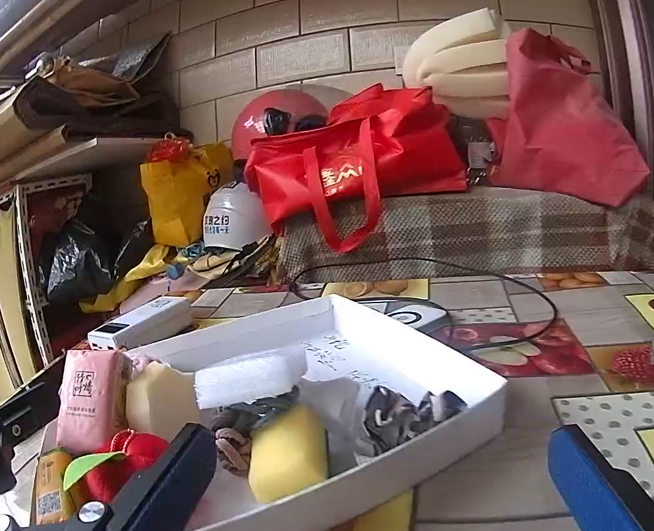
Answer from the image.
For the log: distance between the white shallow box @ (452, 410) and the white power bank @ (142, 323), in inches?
15.6 in.
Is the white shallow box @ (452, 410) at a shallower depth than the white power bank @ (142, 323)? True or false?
True.
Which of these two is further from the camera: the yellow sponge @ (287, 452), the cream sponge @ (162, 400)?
The cream sponge.
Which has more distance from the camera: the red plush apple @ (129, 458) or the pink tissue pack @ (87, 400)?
The pink tissue pack.
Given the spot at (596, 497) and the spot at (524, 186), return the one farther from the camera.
The spot at (524, 186).
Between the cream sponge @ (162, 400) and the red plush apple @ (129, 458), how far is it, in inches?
2.5 in.
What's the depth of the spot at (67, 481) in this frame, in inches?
5.8 in.
